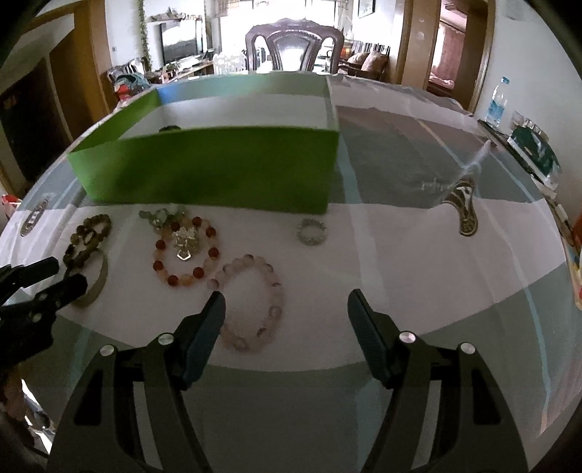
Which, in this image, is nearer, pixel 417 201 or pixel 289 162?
pixel 289 162

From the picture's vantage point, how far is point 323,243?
0.533 ft

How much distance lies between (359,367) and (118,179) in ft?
0.81

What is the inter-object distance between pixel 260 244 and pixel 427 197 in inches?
7.02

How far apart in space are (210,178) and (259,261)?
0.07 metres

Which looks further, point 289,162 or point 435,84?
point 435,84

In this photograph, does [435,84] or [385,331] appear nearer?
[385,331]

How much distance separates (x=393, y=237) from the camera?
0.17m

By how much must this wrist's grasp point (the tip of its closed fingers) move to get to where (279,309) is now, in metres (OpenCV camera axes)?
(-0.006, 0.008, 0.002)

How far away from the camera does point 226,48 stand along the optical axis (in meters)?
3.82

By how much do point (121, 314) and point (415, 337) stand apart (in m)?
0.18

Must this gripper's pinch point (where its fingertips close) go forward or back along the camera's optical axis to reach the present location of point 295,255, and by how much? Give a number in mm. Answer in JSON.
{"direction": "forward", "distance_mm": 27}

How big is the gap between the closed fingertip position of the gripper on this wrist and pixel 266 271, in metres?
0.03

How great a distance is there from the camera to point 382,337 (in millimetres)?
74

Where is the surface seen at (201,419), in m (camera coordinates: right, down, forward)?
(-0.047, 0.101, 0.085)

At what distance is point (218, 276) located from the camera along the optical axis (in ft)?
0.47

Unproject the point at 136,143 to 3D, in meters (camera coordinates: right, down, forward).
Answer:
(-0.115, -0.071, 0.132)

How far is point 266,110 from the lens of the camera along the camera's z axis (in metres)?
0.28

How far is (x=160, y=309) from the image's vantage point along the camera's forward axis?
126 millimetres

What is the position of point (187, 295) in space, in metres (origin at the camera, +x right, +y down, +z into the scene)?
(-0.067, 0.039, 0.134)

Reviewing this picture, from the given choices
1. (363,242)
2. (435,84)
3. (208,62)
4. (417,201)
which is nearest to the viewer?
(363,242)

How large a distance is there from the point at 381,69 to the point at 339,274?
8.854 ft

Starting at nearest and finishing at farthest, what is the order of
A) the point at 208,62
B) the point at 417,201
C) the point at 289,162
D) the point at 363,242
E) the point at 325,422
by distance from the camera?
the point at 325,422, the point at 289,162, the point at 363,242, the point at 417,201, the point at 208,62

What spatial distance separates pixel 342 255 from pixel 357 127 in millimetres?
234

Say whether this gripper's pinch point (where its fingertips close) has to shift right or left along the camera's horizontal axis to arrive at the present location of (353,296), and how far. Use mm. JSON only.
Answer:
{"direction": "right", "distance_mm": 32}

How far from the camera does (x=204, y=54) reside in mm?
3628

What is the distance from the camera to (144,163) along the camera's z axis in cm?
14.8
